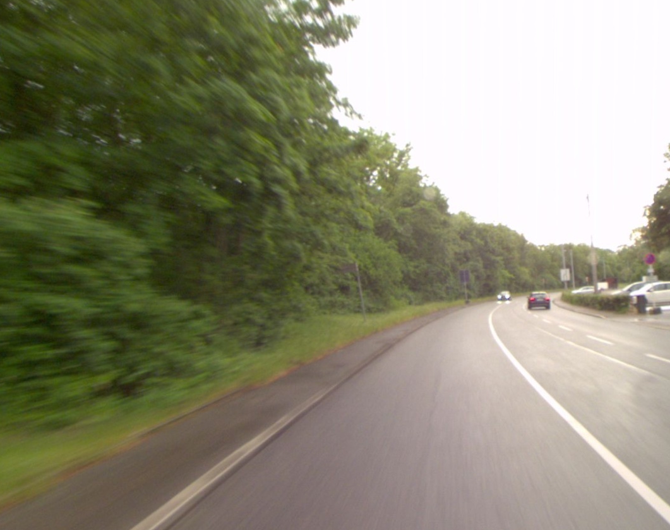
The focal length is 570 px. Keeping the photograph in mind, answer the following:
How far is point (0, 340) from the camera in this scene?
815 centimetres

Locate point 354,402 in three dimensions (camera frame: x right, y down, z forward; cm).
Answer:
(40, 218, 914)

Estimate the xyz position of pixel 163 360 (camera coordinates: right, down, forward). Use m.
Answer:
(-2.62, 1.57, 10.05)

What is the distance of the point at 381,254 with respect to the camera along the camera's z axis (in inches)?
1445

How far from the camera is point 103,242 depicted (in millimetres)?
9121

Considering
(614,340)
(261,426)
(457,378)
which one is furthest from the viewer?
(614,340)

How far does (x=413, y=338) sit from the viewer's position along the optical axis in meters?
20.6

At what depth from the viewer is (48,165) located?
9.63m

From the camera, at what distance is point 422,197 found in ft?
146

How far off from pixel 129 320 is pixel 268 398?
93.8 inches

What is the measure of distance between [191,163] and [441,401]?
594cm

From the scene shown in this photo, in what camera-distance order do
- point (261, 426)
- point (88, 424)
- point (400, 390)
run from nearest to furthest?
point (261, 426) < point (88, 424) < point (400, 390)

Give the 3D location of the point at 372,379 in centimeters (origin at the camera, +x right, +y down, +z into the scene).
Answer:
(86, 228, 1142)

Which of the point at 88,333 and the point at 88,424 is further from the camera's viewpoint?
the point at 88,333

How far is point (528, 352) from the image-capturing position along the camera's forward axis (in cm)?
1492

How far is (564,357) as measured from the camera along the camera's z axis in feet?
44.3

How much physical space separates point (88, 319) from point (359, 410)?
3872 millimetres

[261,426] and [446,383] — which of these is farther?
[446,383]

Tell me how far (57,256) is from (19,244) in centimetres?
48

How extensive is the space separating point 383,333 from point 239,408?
14288mm

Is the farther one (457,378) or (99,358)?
(457,378)

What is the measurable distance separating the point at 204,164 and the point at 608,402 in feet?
25.6

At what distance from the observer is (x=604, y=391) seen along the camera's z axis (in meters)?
8.69
